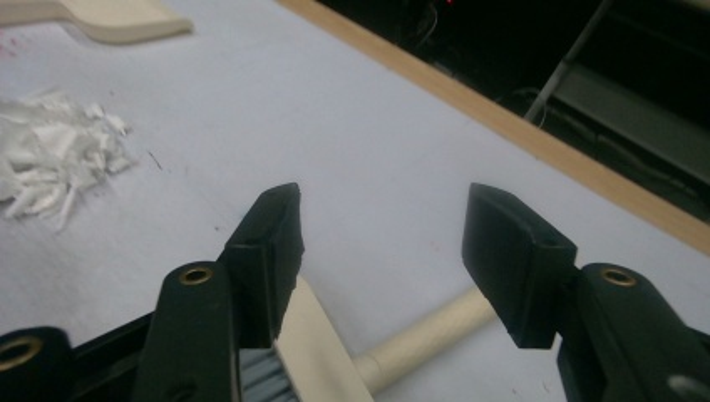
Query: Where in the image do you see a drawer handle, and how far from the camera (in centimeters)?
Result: not in this picture
